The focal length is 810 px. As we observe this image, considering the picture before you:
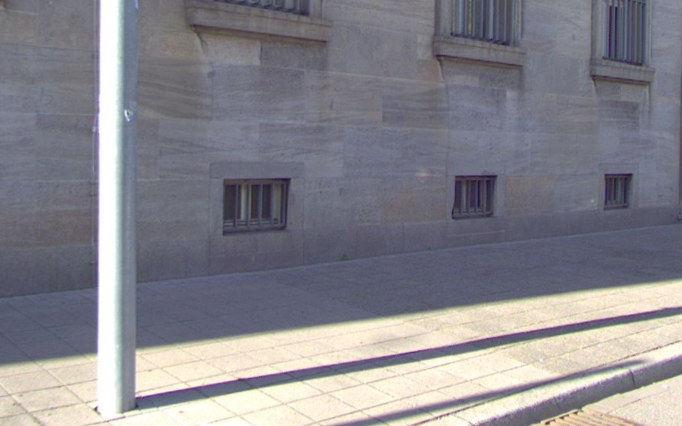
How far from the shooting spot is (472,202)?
34.7ft

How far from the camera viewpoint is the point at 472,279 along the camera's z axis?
796 cm

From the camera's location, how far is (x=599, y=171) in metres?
12.0

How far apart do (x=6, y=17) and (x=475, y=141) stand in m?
5.82

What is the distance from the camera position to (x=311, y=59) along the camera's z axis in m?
8.49

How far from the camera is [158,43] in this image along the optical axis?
7361 mm

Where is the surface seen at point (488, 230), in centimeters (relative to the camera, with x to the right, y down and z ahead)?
(191, 21, 1044)

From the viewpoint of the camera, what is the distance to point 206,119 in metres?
7.74

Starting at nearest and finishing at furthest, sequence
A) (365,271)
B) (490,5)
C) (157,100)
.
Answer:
(157,100)
(365,271)
(490,5)

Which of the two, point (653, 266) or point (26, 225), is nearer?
point (26, 225)

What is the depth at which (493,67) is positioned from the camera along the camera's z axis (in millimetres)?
10392

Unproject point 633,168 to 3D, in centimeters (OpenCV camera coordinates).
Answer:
(462, -68, 1264)

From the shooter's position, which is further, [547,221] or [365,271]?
[547,221]

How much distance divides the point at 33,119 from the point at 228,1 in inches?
93.0

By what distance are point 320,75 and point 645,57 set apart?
649 centimetres

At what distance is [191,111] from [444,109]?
3.48m

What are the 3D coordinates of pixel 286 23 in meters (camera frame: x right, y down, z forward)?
(-0.55, -1.85, 8.13)

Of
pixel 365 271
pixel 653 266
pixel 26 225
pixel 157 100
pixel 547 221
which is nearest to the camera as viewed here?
pixel 26 225

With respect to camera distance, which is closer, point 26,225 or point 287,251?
point 26,225

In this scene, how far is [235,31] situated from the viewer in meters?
7.82

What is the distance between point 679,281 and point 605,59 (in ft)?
14.9

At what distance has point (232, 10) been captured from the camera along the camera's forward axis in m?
7.71

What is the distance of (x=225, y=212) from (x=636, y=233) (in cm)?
647
